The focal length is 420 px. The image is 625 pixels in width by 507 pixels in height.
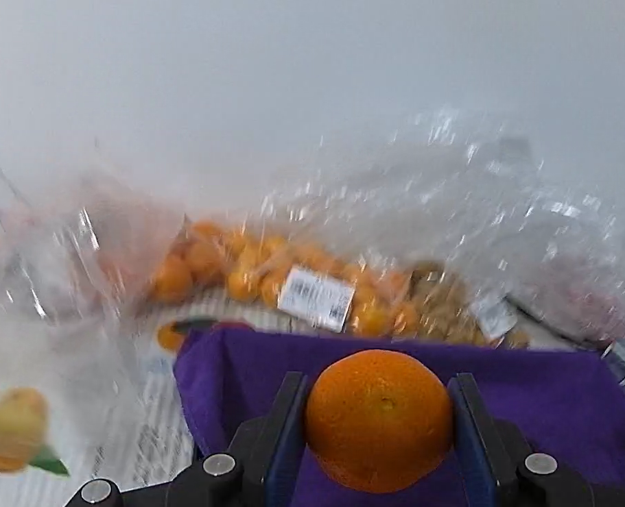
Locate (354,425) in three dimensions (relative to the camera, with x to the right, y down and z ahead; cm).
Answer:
(0.9, 4.1, 9.4)

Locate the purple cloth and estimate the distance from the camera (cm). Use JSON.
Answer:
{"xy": [558, 405], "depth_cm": 28.3}

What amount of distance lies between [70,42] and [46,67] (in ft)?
0.118

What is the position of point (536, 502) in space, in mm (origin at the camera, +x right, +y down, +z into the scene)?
(41, 47, 61)

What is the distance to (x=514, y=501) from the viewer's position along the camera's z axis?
6.2 centimetres

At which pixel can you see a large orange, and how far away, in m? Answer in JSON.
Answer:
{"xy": [378, 421], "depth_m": 0.093}

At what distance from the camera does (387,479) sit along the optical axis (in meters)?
0.094

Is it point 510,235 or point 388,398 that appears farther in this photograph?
point 510,235

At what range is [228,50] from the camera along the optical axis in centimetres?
34.3

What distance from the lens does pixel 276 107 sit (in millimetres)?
372

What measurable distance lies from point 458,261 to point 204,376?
254 mm

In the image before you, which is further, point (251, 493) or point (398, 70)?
point (398, 70)

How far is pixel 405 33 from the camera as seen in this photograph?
342 millimetres

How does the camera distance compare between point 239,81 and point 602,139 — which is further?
point 602,139

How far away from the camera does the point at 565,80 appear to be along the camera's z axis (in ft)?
1.184

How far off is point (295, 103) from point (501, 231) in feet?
0.771

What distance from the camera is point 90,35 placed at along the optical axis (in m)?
0.321

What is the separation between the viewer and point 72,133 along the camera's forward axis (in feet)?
1.200

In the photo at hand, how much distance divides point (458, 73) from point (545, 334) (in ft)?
0.864
